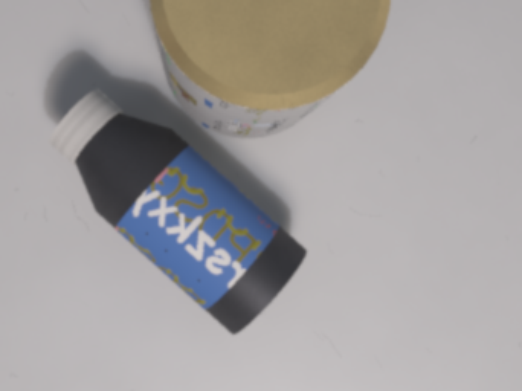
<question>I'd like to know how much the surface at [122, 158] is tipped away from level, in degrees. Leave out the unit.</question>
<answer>25</answer>
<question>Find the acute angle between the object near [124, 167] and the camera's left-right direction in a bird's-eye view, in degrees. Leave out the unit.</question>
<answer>42</answer>
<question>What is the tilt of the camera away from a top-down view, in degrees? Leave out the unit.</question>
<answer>5</answer>
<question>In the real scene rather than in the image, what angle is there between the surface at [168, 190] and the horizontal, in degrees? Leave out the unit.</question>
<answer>9</answer>
